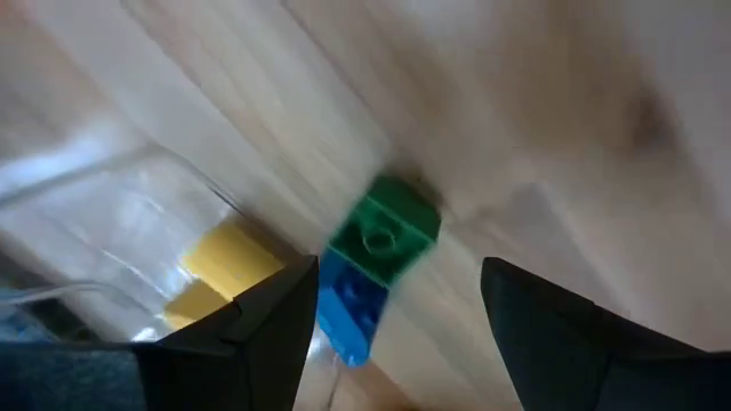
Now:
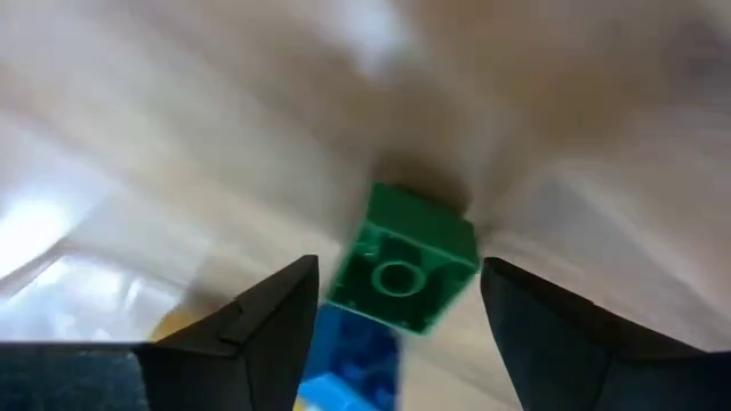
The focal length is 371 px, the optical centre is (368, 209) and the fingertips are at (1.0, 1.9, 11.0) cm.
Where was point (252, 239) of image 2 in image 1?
[295, 181]
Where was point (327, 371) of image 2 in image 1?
[331, 287]
